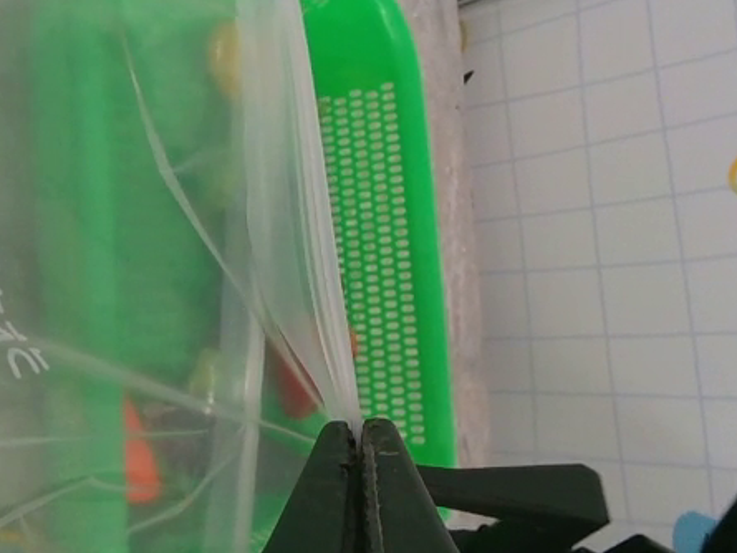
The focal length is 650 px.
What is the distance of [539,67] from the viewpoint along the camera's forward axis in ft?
2.551

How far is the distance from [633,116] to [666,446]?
356 mm

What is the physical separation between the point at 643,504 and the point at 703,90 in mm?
442

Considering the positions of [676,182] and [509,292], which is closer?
[676,182]

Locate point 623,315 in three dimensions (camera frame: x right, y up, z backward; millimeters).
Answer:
(279, -41, -722)

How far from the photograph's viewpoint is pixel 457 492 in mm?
180

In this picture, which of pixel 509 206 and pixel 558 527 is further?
pixel 509 206

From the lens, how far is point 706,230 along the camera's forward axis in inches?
26.70

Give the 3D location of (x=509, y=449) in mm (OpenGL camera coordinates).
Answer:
(166, -204, -789)

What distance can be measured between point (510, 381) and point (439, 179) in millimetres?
270

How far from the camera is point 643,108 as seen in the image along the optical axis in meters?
0.714

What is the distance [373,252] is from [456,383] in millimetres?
263

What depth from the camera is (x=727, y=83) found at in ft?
2.194

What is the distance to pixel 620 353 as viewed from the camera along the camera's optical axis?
723 mm

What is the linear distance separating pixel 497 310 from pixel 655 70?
325 millimetres

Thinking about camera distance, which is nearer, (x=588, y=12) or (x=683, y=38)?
(x=683, y=38)

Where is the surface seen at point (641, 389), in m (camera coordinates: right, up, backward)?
(0.292, -0.120, -0.710)

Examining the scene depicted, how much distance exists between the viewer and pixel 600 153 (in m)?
0.737

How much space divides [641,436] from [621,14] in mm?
469

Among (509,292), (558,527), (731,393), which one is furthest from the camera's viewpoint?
(509,292)

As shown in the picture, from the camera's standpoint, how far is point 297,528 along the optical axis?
6.6 centimetres

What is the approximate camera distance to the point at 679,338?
691 mm

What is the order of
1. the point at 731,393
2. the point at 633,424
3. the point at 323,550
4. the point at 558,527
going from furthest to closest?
1. the point at 633,424
2. the point at 731,393
3. the point at 558,527
4. the point at 323,550
